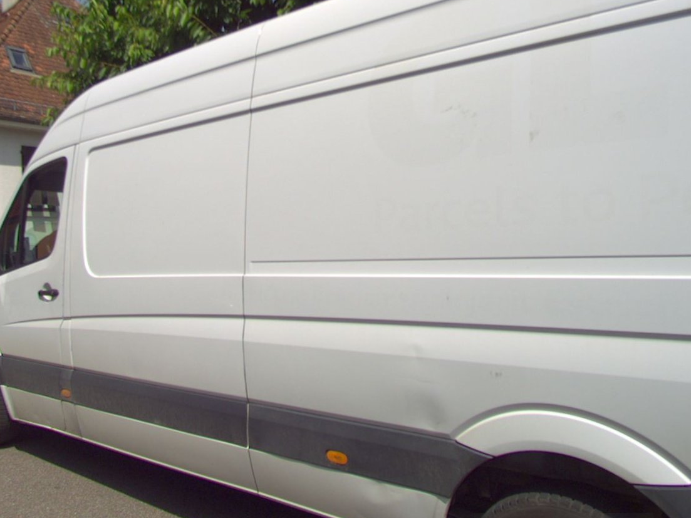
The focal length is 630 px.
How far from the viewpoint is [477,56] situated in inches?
90.5

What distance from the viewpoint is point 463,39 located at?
2.32 metres

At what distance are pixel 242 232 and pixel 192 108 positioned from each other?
75cm

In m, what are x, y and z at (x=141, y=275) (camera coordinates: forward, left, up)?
(3.29, 1.10, -0.09)

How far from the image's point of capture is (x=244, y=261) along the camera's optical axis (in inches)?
114

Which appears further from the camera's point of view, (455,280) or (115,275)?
(115,275)

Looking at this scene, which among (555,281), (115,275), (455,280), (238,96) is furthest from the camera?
(115,275)

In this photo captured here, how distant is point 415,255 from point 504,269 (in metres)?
0.35

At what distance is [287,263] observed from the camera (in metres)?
2.76

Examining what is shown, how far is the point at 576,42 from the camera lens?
210cm

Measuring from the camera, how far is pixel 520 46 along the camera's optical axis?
2205 millimetres

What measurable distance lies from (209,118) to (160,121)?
0.39 meters

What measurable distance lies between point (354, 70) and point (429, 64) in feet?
1.11

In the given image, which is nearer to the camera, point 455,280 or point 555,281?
point 555,281

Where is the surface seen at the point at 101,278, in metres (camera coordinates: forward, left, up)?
(3.50, 1.41, -0.11)

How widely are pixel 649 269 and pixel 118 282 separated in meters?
2.59

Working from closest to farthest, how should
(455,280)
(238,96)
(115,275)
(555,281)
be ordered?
1. (555,281)
2. (455,280)
3. (238,96)
4. (115,275)

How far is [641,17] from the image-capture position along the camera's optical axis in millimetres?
2000

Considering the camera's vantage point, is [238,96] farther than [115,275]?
No

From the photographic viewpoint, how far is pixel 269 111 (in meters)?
2.85

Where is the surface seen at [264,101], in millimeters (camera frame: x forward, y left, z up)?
(2886, 386, 721)

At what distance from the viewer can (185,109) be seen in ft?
10.4

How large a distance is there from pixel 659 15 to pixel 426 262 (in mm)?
1055
